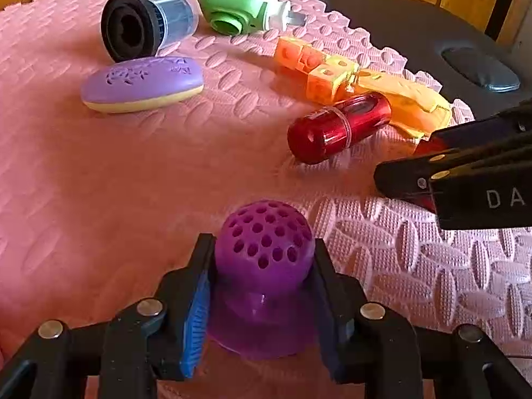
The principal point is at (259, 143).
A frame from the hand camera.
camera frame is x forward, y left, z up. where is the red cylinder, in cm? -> (16.0, -3.3, 1.3)
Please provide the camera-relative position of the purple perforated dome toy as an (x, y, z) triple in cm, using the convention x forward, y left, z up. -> (9.4, -0.1, -2.6)
